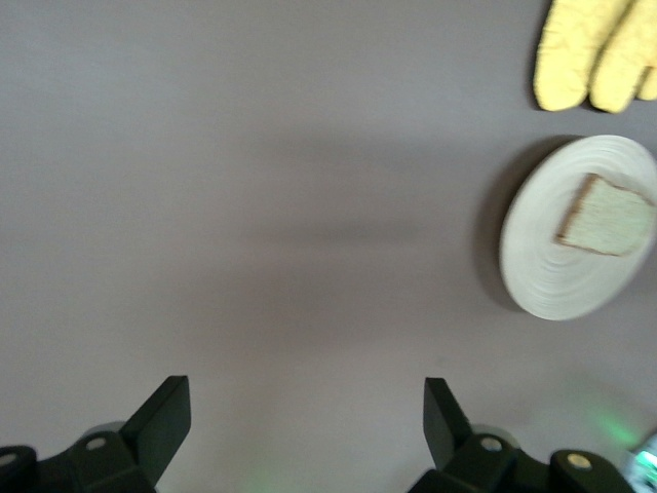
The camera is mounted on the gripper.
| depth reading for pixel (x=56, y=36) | 39.3 cm |
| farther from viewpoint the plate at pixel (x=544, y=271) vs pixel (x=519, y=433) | Pixel (x=519, y=433) |
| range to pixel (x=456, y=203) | 58.5 cm |
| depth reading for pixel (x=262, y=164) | 48.8 cm |
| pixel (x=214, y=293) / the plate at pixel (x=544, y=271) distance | 52.0 cm |
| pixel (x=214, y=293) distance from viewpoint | 52.3 cm |
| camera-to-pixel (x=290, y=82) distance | 46.8 cm |
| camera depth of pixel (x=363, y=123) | 50.8 cm |
